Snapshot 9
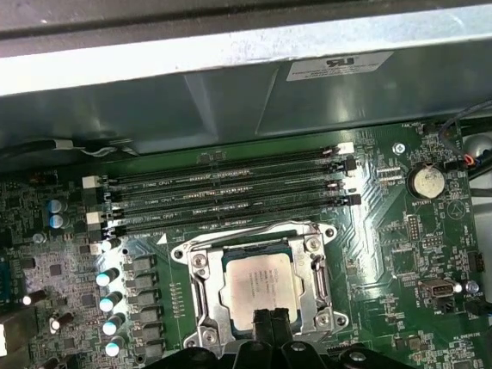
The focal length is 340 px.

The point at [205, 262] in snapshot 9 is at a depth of 0.205 meters.
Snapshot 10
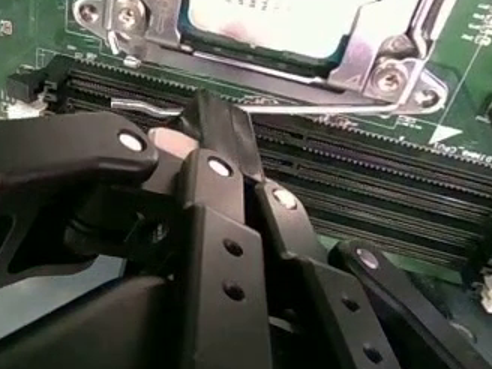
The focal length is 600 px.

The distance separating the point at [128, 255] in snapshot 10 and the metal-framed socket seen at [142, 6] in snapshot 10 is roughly 0.073 meters.
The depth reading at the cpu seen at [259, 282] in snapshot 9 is 0.204 meters.
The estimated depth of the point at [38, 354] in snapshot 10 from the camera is 0.068 meters.
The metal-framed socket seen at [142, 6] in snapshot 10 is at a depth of 0.153 meters.
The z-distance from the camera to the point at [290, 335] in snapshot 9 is 0.124 meters.
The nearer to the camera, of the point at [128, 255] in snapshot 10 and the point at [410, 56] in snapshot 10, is the point at [128, 255] in snapshot 10.
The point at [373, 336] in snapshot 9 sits 0.213 meters from the camera.
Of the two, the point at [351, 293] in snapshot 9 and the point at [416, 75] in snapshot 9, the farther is the point at [351, 293] in snapshot 9.
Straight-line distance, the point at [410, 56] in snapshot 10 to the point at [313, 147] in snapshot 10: 0.039 meters.
